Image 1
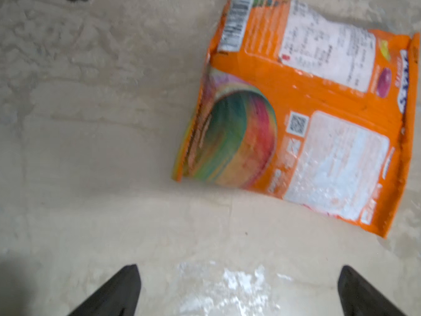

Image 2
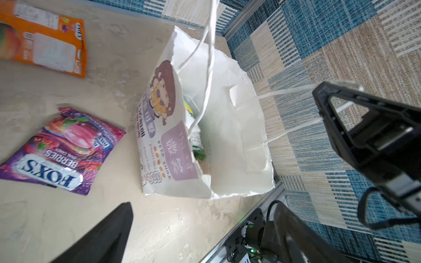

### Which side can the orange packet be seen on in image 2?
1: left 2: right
1

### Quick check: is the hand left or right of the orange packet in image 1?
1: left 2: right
1

